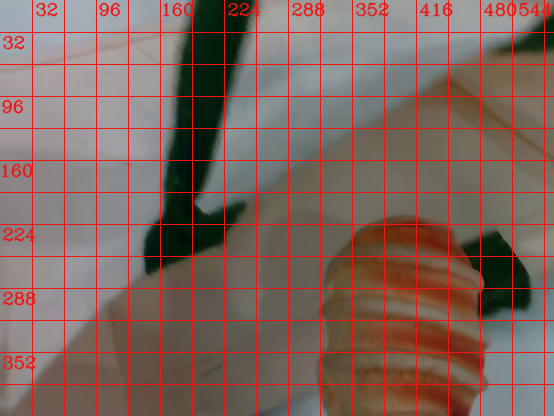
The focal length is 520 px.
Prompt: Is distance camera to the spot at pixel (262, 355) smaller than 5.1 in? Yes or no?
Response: No.

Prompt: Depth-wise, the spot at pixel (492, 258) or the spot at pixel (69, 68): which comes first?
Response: The spot at pixel (492, 258).

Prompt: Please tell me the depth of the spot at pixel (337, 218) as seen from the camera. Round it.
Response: 12 in.

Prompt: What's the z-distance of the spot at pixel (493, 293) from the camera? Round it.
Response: 11 in.

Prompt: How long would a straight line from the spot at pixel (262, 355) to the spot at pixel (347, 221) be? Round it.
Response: 4 in.

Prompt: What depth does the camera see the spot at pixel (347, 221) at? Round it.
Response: 12 in.

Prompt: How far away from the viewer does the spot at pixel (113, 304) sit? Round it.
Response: 11 in.

